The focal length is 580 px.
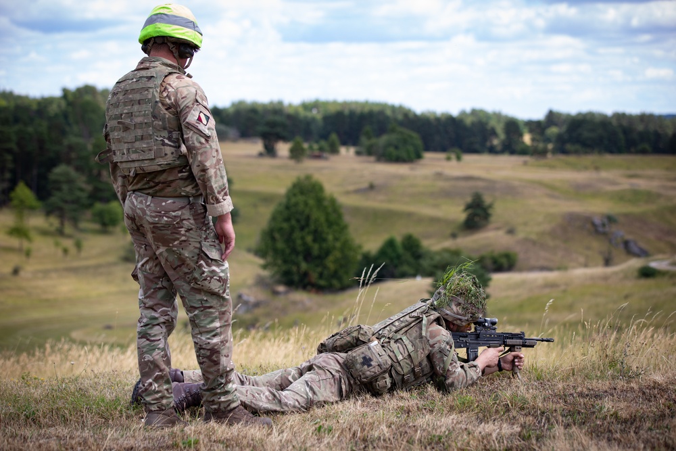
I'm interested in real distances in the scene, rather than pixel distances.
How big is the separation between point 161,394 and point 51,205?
63.9 meters

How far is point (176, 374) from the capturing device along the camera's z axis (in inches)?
183

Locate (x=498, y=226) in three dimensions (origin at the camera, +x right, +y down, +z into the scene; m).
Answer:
(17.01, 0.07, 60.91)

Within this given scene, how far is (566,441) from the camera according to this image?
3535 mm

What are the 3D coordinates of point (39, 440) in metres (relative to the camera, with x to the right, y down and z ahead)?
(-1.89, 1.36, 3.65)

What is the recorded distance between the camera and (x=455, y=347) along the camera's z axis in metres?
5.12

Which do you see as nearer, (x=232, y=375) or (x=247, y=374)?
(x=232, y=375)

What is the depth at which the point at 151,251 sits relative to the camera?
4.14 metres

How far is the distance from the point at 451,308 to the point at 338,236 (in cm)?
4430

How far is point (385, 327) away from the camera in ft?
15.9

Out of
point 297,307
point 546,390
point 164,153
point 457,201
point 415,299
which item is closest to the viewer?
point 164,153

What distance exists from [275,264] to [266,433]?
145ft

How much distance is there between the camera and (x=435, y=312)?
5.02 metres

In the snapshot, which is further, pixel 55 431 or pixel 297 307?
pixel 297 307

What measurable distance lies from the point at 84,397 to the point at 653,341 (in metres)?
5.50

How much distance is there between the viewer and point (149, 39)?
13.5 feet

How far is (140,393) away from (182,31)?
8.60 feet

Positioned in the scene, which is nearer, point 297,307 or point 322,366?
point 322,366

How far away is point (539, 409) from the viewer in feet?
13.8

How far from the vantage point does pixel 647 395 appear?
444 cm

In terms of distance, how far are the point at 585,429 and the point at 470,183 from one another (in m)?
75.1

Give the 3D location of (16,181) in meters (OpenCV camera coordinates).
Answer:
(-39.41, -5.39, 70.50)

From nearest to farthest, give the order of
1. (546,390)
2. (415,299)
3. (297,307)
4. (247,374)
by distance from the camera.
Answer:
(546,390), (247,374), (415,299), (297,307)
